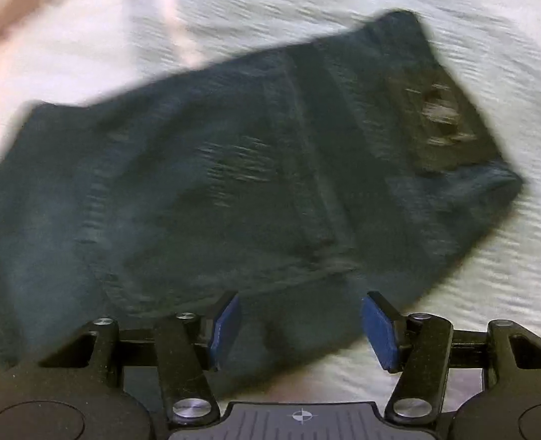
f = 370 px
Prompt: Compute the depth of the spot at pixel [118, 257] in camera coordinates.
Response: 0.258 m.

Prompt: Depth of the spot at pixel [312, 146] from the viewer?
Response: Roughly 0.269 m.

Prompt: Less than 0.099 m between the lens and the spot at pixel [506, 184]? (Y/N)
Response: N

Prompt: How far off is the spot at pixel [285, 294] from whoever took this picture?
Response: Roughly 0.233 m from the viewpoint.

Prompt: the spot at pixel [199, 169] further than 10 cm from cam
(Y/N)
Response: Y

